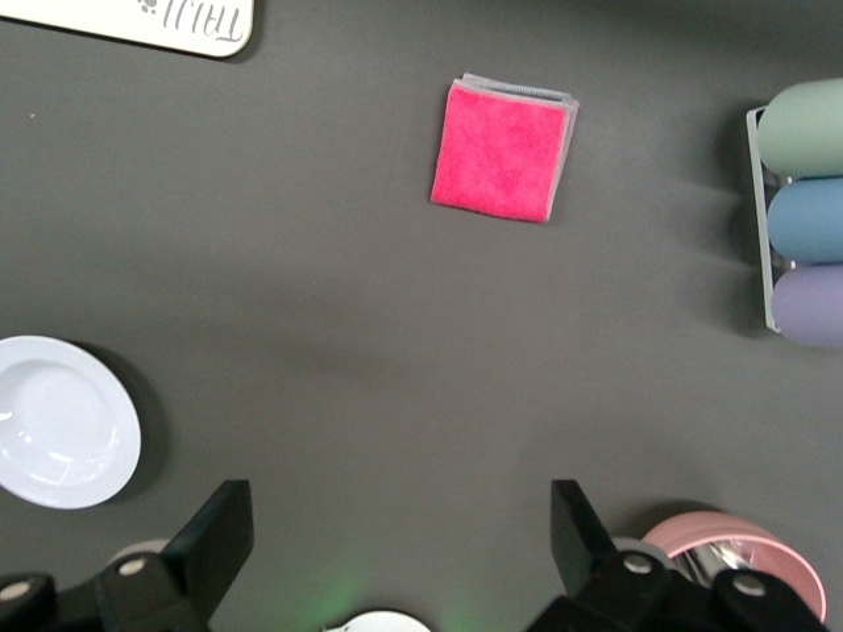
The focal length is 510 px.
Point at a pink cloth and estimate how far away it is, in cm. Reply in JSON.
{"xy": [507, 132], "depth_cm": 48.7}
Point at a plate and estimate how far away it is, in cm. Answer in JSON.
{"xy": [69, 415], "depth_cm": 61.4}
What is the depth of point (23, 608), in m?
0.094
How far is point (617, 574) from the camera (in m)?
0.103
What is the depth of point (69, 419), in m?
0.616
